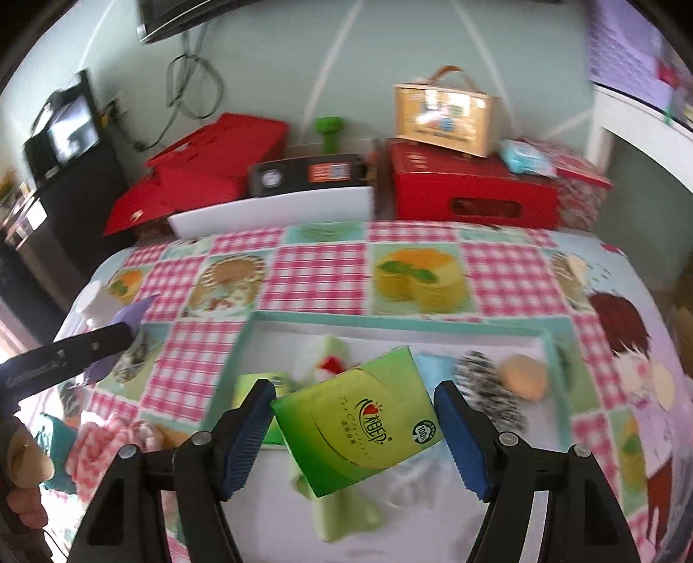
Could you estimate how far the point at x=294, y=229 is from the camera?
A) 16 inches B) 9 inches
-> A
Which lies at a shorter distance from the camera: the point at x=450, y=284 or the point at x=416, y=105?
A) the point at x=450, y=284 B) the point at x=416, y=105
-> A
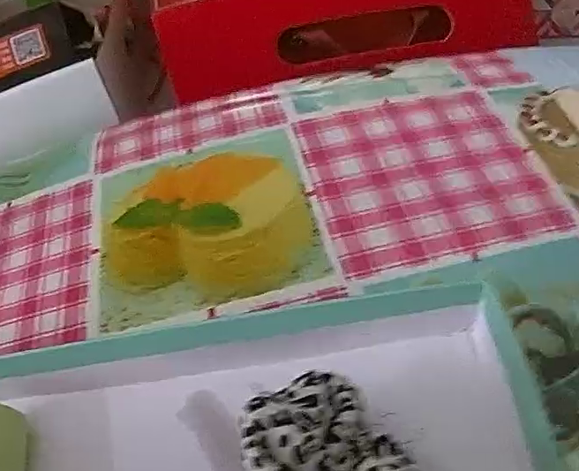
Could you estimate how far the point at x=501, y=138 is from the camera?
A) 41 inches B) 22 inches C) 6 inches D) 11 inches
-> D
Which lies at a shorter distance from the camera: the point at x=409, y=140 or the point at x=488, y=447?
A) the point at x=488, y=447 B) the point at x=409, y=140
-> A
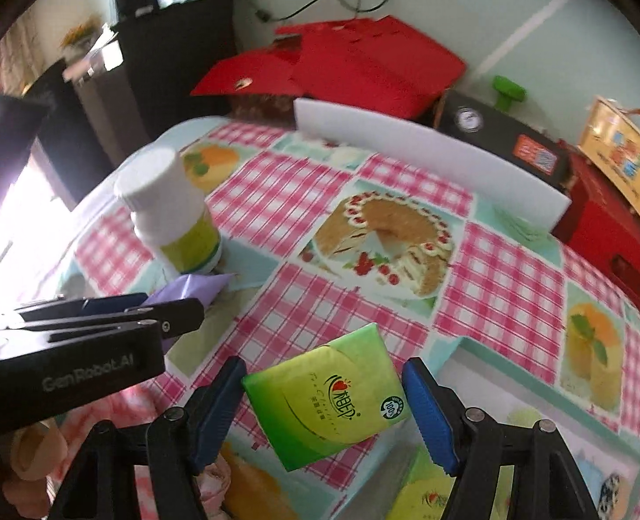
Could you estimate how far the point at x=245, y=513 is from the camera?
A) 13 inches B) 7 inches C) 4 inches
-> C
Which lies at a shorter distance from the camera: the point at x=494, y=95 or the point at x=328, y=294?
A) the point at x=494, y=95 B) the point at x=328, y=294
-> B
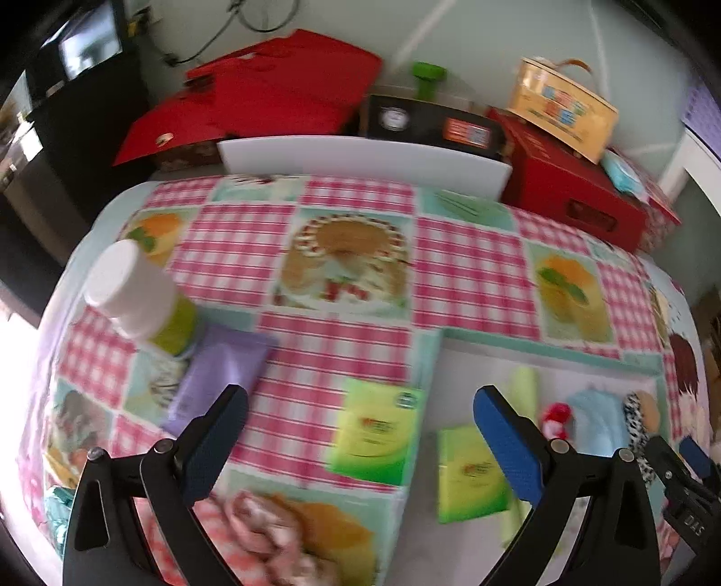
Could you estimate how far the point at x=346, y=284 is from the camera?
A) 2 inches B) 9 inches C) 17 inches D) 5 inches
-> B
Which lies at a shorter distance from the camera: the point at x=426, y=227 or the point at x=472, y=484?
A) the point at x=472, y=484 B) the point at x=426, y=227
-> A
